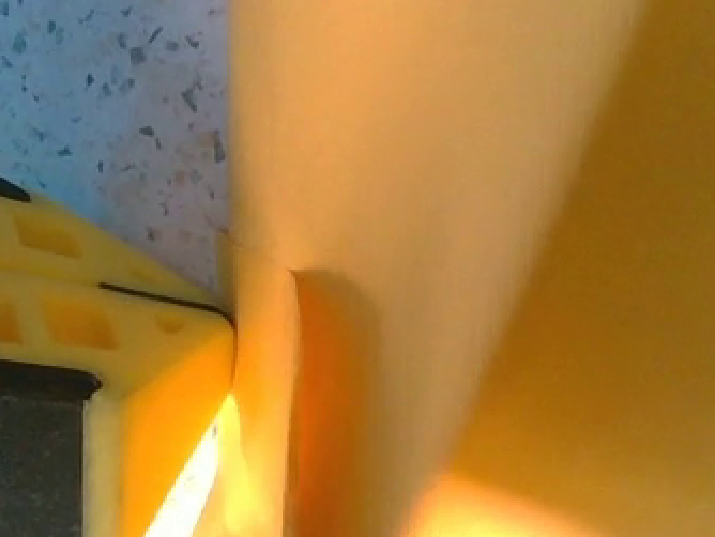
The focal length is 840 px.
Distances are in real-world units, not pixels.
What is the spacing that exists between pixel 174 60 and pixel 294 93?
0.029 meters

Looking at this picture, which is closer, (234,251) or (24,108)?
(234,251)

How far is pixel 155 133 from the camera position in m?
0.130

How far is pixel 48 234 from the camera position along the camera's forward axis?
4.69 inches

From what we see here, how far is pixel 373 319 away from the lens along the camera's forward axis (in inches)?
3.93

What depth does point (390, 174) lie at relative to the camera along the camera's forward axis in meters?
0.098

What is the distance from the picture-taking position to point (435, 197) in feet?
0.311

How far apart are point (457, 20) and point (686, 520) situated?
0.057 meters

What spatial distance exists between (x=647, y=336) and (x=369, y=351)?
0.102ft

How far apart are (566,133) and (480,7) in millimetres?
16

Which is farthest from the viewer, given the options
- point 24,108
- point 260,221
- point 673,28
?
point 24,108

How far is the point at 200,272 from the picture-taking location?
0.427 feet

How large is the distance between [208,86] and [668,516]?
8.3 cm

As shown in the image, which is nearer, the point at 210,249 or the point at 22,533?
the point at 22,533

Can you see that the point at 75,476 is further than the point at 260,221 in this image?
No

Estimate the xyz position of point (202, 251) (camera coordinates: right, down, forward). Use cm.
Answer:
(-2.4, -0.3, 12.9)

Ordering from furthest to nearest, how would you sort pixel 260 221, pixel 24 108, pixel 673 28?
pixel 24 108 > pixel 260 221 > pixel 673 28

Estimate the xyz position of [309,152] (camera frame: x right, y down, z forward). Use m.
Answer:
(-0.006, -0.014, 0.105)

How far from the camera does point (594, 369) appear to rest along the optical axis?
0.088m

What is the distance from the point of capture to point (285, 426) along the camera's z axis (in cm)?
10.2

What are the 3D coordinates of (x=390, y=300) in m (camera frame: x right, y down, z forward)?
(0.004, 0.004, 0.099)

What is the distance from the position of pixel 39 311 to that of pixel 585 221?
0.063 metres

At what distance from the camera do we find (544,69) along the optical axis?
86 millimetres
